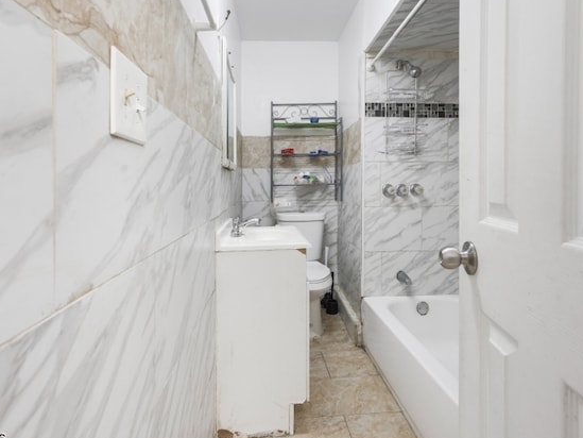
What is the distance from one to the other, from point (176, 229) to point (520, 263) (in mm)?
750

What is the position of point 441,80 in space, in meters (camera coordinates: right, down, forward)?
(0.99, -0.92, 2.38)

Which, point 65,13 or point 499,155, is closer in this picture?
point 65,13

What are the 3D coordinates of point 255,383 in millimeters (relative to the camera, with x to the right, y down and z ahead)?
(-157, 710, 1535)

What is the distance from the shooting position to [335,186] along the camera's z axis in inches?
123

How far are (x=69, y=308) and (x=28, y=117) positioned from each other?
22cm

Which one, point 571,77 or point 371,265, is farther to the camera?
point 371,265

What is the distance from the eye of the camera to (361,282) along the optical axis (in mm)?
2411

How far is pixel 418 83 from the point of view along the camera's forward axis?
237 cm

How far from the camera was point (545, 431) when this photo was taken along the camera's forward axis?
0.54 meters

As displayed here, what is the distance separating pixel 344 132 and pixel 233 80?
42.4 inches

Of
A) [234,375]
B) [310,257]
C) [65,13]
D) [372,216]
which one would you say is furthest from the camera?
[310,257]

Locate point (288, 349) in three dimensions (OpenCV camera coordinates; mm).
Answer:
(-14, 563, 1538)

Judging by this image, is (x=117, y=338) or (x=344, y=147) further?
(x=344, y=147)

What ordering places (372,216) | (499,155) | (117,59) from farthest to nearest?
(372,216) > (499,155) > (117,59)

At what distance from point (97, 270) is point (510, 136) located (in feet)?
2.34

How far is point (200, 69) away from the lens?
1.23m

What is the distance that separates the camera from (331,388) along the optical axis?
6.30 feet

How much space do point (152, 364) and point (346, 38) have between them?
2.78 metres

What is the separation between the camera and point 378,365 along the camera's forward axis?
209 centimetres

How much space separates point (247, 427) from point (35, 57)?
5.24ft

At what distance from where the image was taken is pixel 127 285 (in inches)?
23.9

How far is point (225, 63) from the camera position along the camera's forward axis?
179 cm
